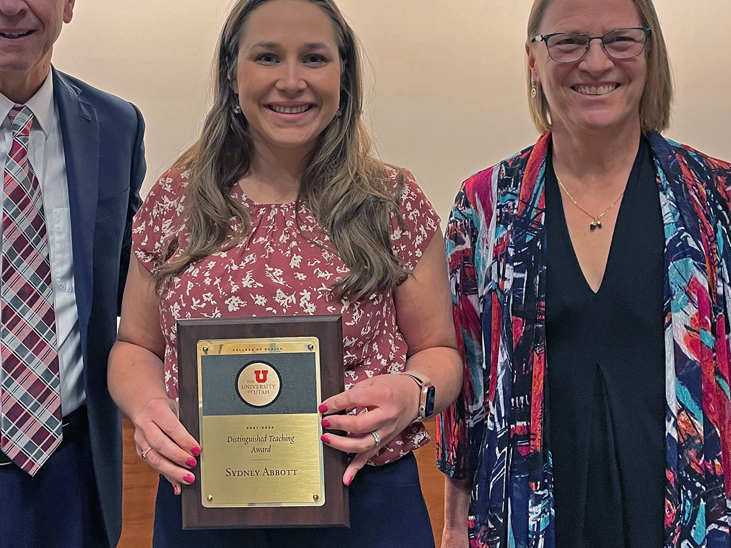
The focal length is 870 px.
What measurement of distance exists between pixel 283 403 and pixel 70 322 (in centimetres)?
54

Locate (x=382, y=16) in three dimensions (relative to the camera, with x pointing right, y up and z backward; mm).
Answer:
(56, 884, -2972)

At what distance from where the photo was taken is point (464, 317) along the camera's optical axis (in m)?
1.72

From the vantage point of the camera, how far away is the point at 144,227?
1533mm

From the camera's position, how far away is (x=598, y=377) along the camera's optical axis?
60.9 inches

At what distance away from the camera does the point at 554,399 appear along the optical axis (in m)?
1.56

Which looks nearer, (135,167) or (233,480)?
(233,480)

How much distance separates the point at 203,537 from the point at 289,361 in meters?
0.35

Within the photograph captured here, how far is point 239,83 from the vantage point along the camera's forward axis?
149cm

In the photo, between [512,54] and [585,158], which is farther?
[512,54]

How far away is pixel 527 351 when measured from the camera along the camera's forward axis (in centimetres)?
156

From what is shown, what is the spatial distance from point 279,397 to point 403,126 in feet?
6.21

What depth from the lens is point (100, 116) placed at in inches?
70.8

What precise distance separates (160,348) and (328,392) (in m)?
0.41

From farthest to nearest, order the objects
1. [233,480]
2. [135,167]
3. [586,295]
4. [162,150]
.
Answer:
[162,150], [135,167], [586,295], [233,480]

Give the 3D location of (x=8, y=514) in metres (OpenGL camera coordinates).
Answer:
(-0.64, -0.43, -1.53)

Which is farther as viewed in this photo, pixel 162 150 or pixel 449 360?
pixel 162 150

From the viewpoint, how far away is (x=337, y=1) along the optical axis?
297 cm

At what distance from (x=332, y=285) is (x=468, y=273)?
0.40 metres

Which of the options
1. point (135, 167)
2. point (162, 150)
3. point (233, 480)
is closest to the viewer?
point (233, 480)

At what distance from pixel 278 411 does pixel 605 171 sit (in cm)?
78

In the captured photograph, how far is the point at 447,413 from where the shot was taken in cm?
175

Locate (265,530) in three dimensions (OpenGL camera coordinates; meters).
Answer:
(-0.16, -0.41, -1.41)
